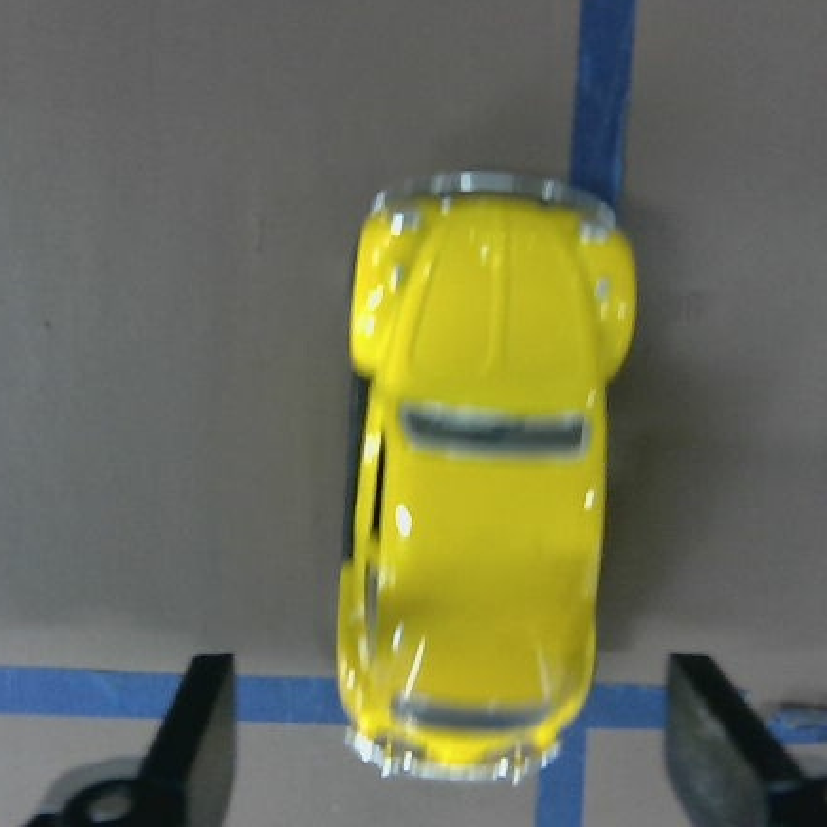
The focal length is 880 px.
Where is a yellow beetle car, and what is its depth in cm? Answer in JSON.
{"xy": [494, 277], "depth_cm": 13.7}
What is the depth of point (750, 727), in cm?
12.3
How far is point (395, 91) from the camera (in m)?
0.16
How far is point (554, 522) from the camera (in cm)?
13.8
